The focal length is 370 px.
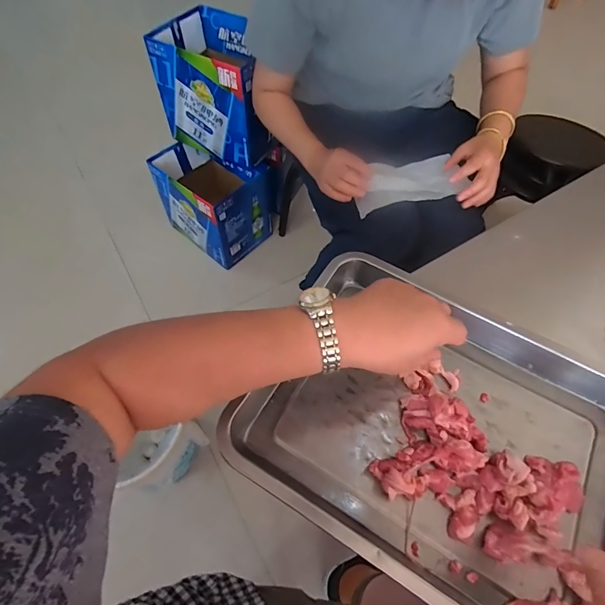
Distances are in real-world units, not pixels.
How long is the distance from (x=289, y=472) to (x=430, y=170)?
57.0cm

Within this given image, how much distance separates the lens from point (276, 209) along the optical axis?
1227 millimetres

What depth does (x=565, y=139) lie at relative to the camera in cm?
97.5

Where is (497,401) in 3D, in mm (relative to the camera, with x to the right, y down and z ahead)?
(218, 110, 417)

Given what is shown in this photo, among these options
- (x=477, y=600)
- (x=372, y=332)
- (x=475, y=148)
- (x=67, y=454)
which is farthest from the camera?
(x=475, y=148)

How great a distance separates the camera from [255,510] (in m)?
0.823

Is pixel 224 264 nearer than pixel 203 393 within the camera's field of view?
No

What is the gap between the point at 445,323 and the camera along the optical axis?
1.013 feet

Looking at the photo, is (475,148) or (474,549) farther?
(475,148)

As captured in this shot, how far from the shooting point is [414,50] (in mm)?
719

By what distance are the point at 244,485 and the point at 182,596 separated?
436 mm

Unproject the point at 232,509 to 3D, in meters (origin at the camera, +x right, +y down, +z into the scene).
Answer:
(-0.149, 0.439, 0.794)

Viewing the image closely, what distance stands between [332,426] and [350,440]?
1.00 inches

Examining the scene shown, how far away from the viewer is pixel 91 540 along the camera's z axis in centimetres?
21.1

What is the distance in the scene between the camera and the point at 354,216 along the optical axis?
2.266 feet

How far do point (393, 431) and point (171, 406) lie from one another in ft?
0.784

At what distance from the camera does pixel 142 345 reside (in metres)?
0.283

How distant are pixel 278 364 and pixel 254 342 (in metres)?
0.026

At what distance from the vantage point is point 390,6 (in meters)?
0.629

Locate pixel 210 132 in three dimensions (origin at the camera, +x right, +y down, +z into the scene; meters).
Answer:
(-0.248, -0.458, 1.004)

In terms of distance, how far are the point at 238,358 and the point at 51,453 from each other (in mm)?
135

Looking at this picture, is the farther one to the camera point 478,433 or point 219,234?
point 219,234

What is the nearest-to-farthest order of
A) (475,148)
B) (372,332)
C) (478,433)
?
(372,332) → (478,433) → (475,148)
